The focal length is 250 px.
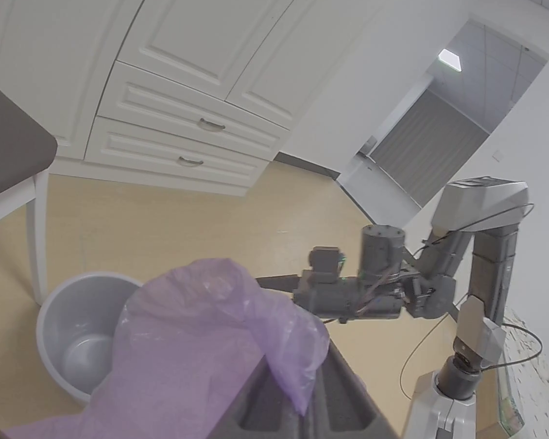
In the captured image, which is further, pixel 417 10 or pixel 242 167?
pixel 417 10

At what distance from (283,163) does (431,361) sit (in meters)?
1.84

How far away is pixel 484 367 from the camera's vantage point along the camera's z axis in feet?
1.11

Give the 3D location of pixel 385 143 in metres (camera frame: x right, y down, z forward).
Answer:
(2.765, -1.914, 5.763)

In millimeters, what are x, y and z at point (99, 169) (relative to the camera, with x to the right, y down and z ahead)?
(-643, -174, 818)

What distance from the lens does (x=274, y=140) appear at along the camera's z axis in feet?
3.74

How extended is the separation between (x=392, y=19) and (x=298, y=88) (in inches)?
51.82

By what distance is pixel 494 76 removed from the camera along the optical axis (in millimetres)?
2761

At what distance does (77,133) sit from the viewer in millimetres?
667

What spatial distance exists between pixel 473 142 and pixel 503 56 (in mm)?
2838

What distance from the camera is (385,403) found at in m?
0.82

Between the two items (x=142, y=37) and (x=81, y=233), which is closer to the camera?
(x=142, y=37)

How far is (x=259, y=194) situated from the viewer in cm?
152.0

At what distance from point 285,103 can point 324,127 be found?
1.18 meters

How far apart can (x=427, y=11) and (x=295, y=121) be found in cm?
175.3

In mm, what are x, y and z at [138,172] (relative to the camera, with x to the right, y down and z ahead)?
(-535, -178, 918)

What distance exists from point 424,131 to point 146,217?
650.6 centimetres

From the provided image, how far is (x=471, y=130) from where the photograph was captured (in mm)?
4588

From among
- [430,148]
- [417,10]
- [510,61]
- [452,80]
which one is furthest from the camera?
[430,148]

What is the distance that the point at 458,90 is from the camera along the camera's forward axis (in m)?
4.29

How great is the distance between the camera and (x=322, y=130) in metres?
2.09

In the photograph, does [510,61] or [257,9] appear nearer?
[257,9]

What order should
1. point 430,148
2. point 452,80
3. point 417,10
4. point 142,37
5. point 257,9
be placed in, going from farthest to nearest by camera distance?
point 430,148, point 452,80, point 417,10, point 257,9, point 142,37
